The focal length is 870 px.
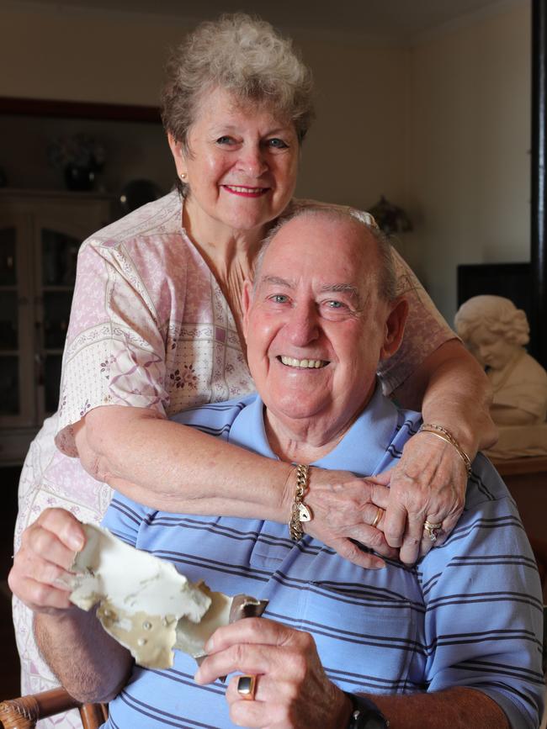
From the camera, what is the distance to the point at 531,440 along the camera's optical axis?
8.18 feet

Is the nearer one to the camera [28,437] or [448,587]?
[448,587]

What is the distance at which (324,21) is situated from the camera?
605 centimetres

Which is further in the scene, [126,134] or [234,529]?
[126,134]

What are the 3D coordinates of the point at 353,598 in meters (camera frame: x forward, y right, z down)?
(1.26, 0.12, 0.34)

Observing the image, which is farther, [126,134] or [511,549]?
[126,134]

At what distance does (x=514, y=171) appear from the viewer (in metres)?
5.43

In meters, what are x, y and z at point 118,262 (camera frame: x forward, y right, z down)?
(1.56, -0.28, -0.18)

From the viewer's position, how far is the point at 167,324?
1588 mm

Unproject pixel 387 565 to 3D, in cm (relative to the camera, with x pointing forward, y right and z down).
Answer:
(129, 17, 30)

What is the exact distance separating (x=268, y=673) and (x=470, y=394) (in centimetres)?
71

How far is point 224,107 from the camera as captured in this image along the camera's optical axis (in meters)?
1.58

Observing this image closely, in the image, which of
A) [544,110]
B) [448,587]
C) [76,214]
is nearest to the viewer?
[448,587]

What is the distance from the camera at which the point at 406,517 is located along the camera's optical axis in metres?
1.23

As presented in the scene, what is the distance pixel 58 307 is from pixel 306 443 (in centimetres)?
593

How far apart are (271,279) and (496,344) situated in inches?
57.5

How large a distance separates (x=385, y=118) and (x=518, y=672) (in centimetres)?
589

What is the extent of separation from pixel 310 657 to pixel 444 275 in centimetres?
553

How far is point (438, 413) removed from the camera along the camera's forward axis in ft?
4.57

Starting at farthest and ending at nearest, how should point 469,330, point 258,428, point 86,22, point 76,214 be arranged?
point 76,214 > point 86,22 > point 469,330 > point 258,428

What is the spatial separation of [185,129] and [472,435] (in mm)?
792

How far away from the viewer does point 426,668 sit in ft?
4.11

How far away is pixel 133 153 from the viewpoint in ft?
24.1
